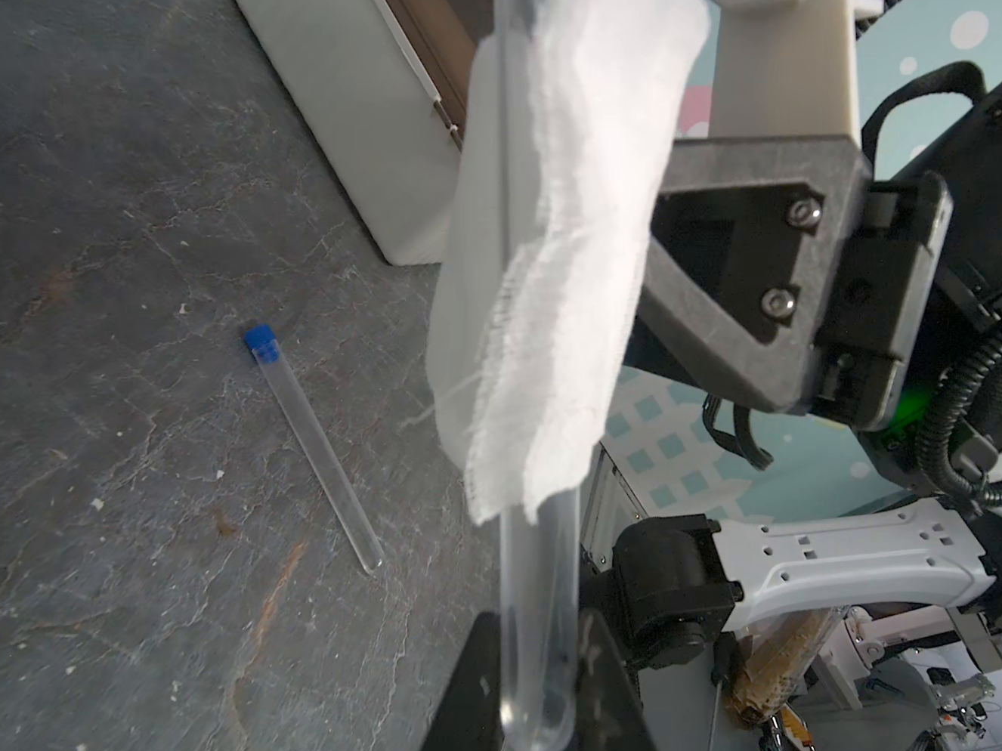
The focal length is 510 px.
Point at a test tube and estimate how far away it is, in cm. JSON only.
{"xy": [261, 340], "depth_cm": 31.1}
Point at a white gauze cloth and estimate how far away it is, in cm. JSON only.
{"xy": [528, 331], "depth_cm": 6.9}
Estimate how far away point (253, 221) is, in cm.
36.5
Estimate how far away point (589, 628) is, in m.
0.086
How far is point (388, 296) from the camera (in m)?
0.461
